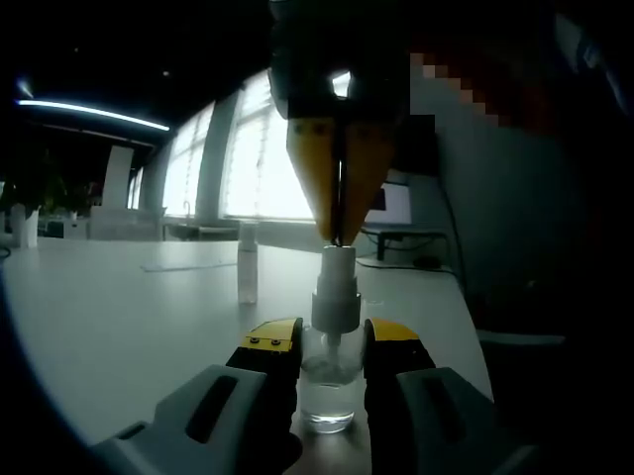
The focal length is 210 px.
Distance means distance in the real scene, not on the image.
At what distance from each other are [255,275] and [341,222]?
236mm

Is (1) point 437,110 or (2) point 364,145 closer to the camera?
(2) point 364,145

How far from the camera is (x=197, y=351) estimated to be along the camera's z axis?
144 millimetres

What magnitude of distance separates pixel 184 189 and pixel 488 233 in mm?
3337

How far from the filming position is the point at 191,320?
20.6 centimetres

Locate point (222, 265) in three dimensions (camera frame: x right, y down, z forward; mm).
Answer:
(-265, 105, 528)

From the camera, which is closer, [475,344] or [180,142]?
[475,344]

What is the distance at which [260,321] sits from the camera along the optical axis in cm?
23.8

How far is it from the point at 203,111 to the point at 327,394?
3.545 m

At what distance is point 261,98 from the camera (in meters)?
1.895

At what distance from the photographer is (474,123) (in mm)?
799

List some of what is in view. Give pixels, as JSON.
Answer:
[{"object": "small clear plastic pump bottle", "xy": [330, 381]}]

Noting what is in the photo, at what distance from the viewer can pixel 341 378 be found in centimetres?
7.7

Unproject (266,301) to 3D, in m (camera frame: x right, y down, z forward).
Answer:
(-0.083, 0.116, 0.310)

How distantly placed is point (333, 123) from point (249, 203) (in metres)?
1.900

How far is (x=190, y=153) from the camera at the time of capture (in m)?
2.581

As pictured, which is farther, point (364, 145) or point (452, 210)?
point (452, 210)

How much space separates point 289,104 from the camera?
8.4cm
